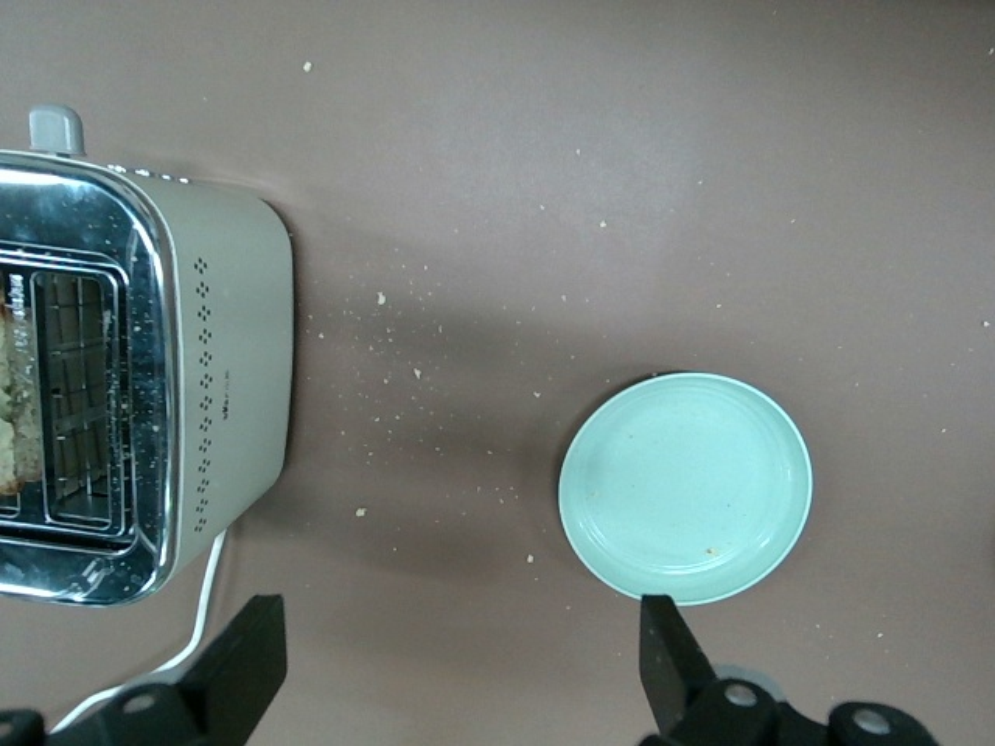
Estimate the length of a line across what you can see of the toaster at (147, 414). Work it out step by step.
True size ≈ 23.8 cm
Edges: (147, 171), (147, 596)
Size in pixels = 596 − 171 = 425 px
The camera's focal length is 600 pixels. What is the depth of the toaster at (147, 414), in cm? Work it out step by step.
Depth = focal length × true size / size in pixels = 600 × 23.8 / 425 = 33.6 cm
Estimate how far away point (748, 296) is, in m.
0.464
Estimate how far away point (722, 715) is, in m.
0.099
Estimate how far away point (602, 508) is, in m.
0.501
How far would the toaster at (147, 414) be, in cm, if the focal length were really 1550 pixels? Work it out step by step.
Depth = focal length × true size / size in pixels = 1550 × 23.8 / 425 = 86.8 cm
